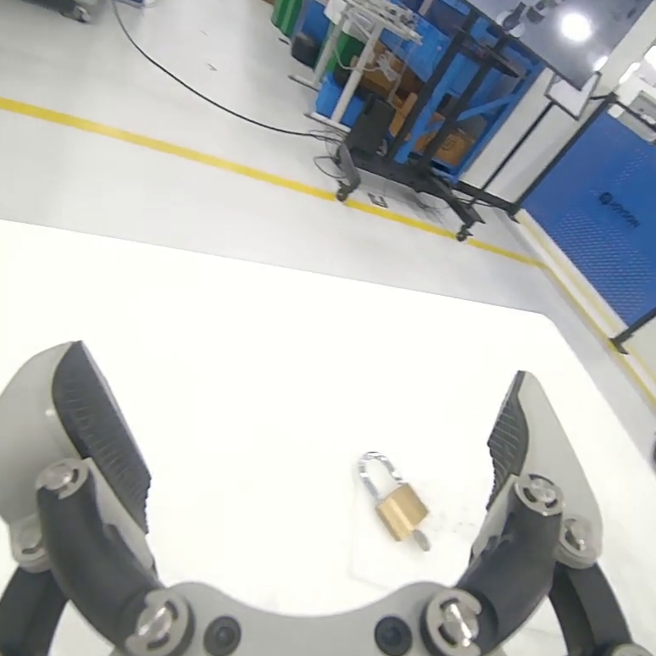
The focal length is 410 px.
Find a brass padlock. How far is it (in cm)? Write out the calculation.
Position in the image: (403, 510)
Edge pixels: (360, 456), (429, 547)
Apparent size = √((429 − 360)² + (547 − 456)²) = 114 px
Real size ≈ 9.9 cm
Distance = focal length × real size ÷ apparent size = 410 × 9.9 ÷ 114 = 35.6 cm
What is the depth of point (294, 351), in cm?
42.1
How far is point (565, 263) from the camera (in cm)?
316.9
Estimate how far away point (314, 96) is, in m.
3.20
